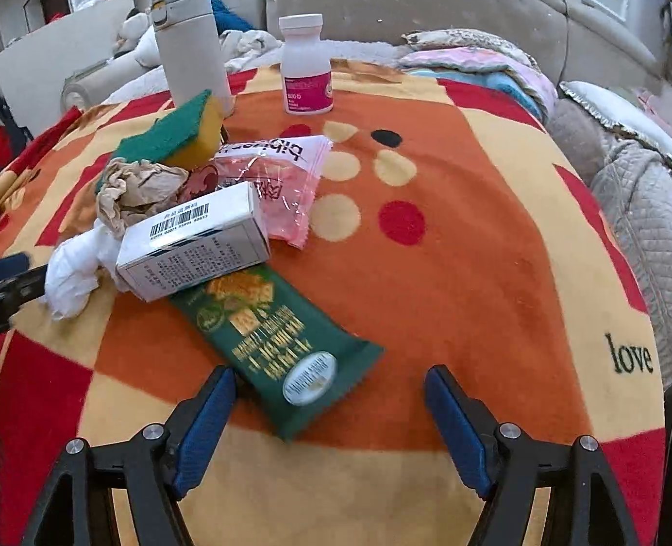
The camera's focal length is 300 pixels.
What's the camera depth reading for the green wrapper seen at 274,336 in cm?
The photo places the green wrapper seen at 274,336 at a depth of 11.6 cm.

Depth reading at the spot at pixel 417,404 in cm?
The camera sees the spot at pixel 417,404 at a depth of 10.7 cm.

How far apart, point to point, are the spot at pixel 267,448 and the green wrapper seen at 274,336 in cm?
distance from the spot at pixel 267,448 to the green wrapper seen at 274,336 is roughly 4.5 cm

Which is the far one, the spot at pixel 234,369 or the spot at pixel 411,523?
Of the spot at pixel 234,369 and the spot at pixel 411,523, the more distant from the viewpoint is the spot at pixel 234,369.

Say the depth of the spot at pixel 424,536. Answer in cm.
The spot at pixel 424,536 lies at roughly 7.4 cm from the camera.

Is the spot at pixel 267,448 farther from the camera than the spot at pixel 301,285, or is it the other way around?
In terms of distance to the camera, between the spot at pixel 267,448 and the spot at pixel 301,285 the larger belongs to the spot at pixel 301,285.

